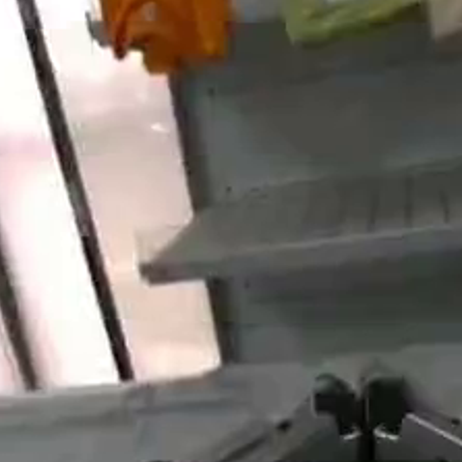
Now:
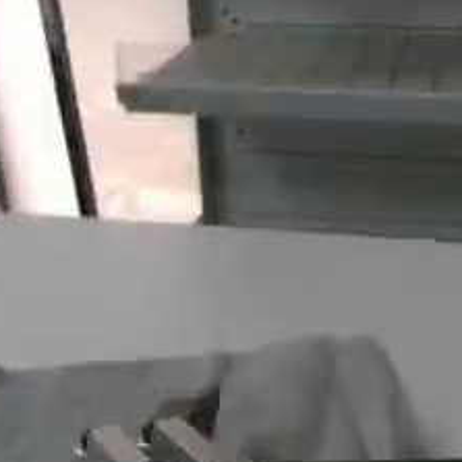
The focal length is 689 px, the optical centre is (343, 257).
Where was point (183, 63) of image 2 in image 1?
[191, 235]
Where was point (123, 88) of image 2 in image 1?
[144, 264]
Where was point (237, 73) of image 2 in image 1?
[240, 237]
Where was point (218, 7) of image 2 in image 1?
[214, 182]
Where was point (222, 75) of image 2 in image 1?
[227, 240]
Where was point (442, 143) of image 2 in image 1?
[426, 266]
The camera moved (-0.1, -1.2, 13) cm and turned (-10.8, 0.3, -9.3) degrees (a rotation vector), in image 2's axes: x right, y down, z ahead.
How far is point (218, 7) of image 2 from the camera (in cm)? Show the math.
Same point in image 1: (214, 182)
Lens distortion: small
Corrected for the turn = (214, 182) rotated by (10.8, -0.3, 9.3) degrees = (230, 25)
Disparity in y = 25 - 7 = 18 px
Pixels from centre = 25 - 257 = -232 px
Depth = (focal length * move down - pixels from centre * move ahead) / disparity = (689 * (-1.2) - (-232) * 13) / 18 = (-826.8 - (-3016)) / 18 = 2189.2 / 18 = 121.6 cm
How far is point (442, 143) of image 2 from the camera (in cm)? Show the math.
Same point in image 1: (426, 266)
Lens distortion: small
Corrected for the turn = (426, 266) rotated by (10.8, -0.3, 9.3) degrees = (432, 149)
Disparity in x = 432 - 442 = -10 px
Pixels from centre = 432 - 343 = 89 px
Depth = (focal length * move right - pixels from centre * move ahead) / disparity = (689 * (-0.1) - 89 * 13) / (-10) = (-68.9 - 1157) / (-10) = -1225.9 / (-10) = 122.6 cm
